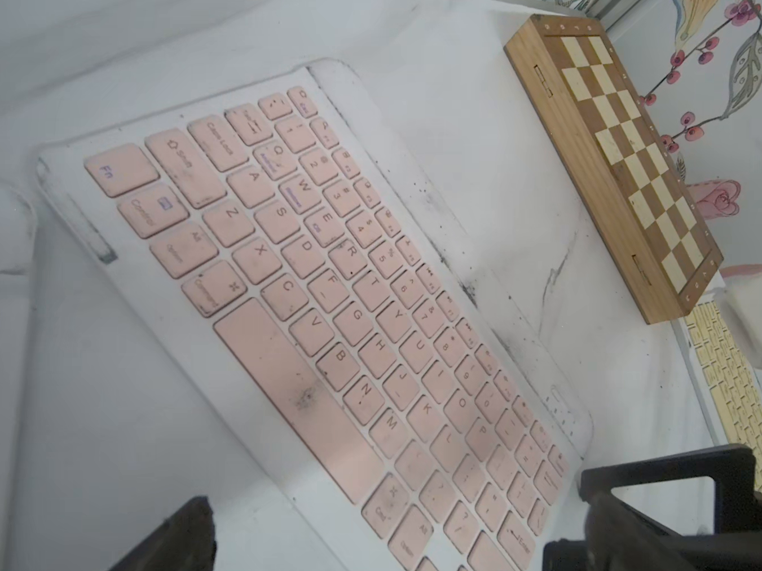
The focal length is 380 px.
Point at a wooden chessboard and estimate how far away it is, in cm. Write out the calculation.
Pixel: (664, 252)
Endpoints: (541, 15), (693, 306)
Apparent size = √((693 − 541)² + (306 − 15)²) = 328 px
True size ≈ 23.8 cm
Distance from the camera = focal length × true size / apparent size = 380 × 23.8 / 328 = 27.6 cm
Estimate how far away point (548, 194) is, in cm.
28.0
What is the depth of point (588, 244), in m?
0.289
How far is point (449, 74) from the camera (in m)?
0.256
